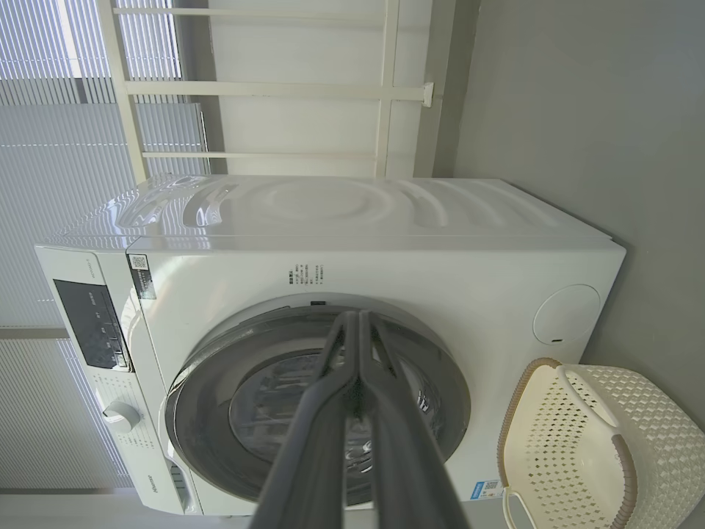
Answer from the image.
> how much further back is the white rack @ column 383, row 87 compared to the spot at column 561, row 163
Use cm. No need to be exact.
roughly 39cm
> how much further back is the spot at column 18, row 204 compared to the spot at column 479, row 40
Use cm. No need to be exact.
roughly 25cm
> how much further back is the spot at column 623, row 234 compared to the spot at column 675, row 268
Use cm. No need to be exact.
roughly 8cm
> Check which of the spot at column 5, row 120 and the spot at column 677, row 464 is farther from the camera.
the spot at column 5, row 120
> Say how far the spot at column 479, row 40 is from the white rack @ column 383, row 87. Use cm. No need to be exact.
roughly 29cm
> Calculate the distance from the spot at column 18, row 204 to the spot at column 623, row 234. Use cm. No need to be exact.
roughly 178cm
